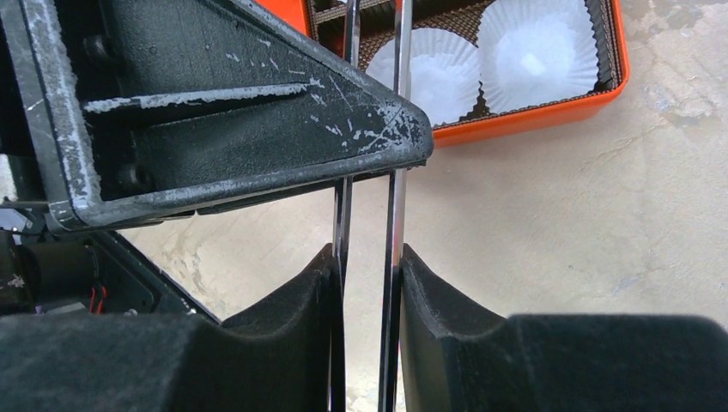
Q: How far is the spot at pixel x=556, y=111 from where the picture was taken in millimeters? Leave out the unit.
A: 226
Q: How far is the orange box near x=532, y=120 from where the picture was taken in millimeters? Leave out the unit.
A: 239
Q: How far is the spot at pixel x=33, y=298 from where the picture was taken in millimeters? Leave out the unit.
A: 337
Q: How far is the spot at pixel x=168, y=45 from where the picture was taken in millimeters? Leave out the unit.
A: 92
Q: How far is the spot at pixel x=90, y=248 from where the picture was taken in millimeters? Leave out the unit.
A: 398
